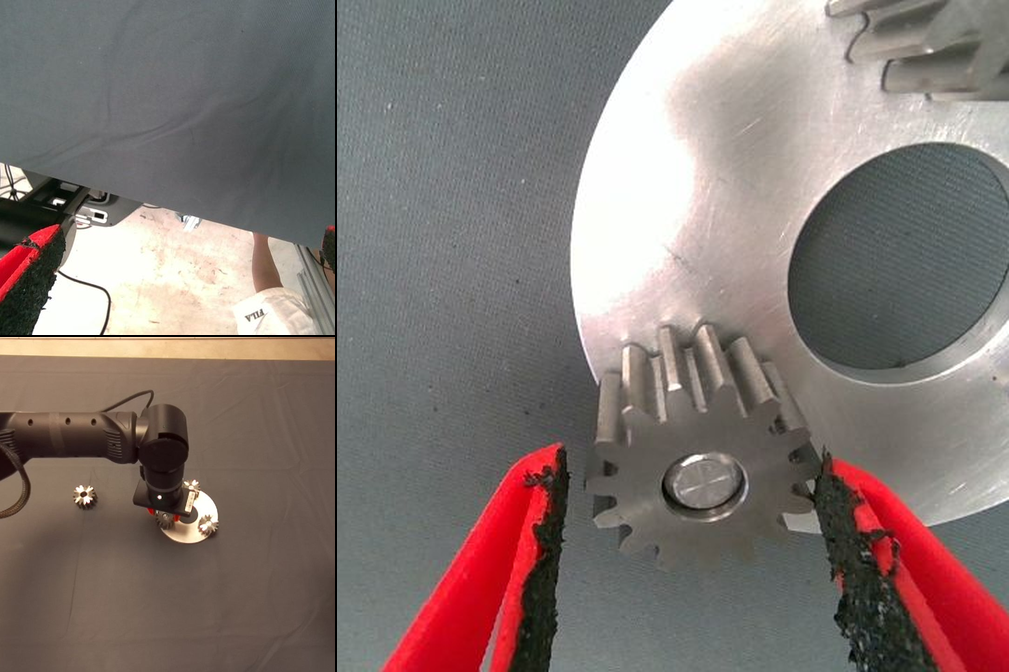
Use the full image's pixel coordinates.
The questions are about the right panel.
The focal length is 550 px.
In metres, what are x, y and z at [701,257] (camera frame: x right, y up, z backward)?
(0.006, 0.016, -0.111)

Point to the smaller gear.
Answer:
(697, 450)

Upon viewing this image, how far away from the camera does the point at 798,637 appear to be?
168 millimetres

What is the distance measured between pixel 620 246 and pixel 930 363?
77 millimetres

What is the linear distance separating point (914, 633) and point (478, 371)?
9.7 centimetres

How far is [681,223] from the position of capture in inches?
4.25

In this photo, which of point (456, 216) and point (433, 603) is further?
point (456, 216)

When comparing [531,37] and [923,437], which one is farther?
[923,437]

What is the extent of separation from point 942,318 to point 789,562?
78 mm

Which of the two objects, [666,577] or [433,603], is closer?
[433,603]

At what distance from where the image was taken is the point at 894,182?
0.11 metres

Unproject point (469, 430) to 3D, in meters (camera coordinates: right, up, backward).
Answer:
(-0.049, -0.023, -0.129)

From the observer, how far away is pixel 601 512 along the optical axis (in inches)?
3.78

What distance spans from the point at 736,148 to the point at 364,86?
7.1cm

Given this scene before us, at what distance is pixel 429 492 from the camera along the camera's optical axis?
0.14 m

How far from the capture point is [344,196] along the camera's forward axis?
10.6 centimetres

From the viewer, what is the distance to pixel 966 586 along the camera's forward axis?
67 millimetres

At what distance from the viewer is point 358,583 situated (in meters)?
0.15
